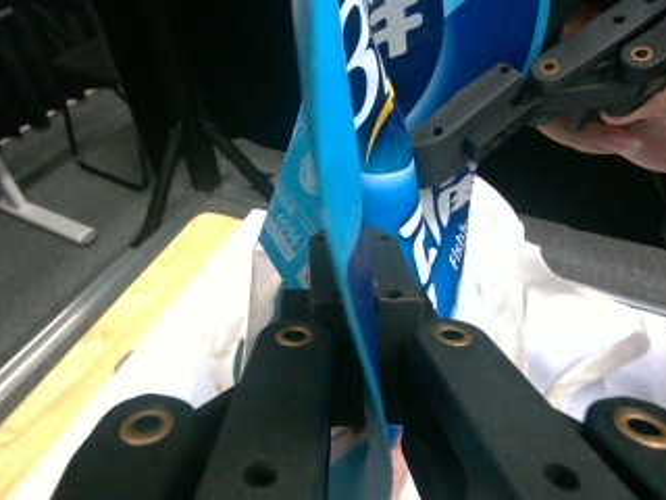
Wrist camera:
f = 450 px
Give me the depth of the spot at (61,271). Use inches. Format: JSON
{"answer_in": 55.0}
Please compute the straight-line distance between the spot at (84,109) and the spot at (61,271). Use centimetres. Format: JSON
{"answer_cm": 114.0}
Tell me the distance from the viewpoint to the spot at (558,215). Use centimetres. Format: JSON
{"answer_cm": 136.8}
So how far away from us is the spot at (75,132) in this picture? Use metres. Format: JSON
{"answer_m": 2.007}
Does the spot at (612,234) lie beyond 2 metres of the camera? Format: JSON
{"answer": false}
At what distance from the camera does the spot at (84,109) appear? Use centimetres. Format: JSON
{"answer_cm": 216.0}
